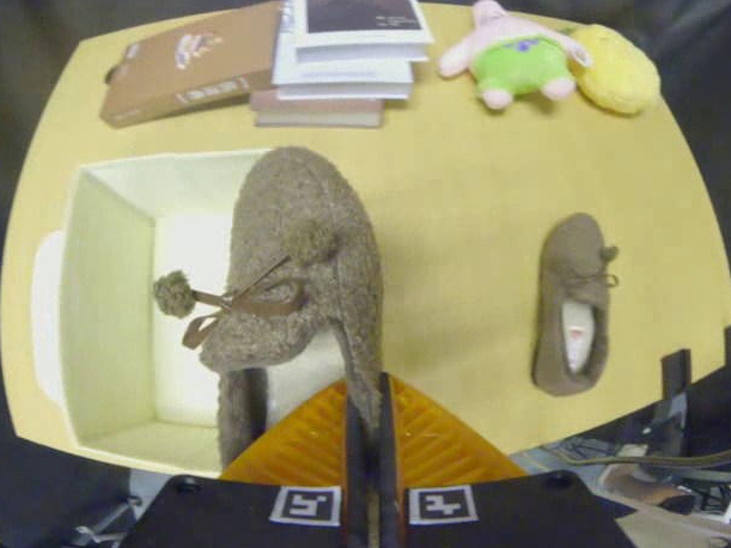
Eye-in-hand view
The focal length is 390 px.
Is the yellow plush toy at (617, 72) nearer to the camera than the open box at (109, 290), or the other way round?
open box
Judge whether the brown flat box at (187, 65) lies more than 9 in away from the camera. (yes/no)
yes
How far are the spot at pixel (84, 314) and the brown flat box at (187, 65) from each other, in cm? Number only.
40
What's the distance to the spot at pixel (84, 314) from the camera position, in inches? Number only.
11
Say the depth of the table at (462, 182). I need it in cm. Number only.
47
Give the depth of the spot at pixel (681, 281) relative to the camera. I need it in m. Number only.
0.45
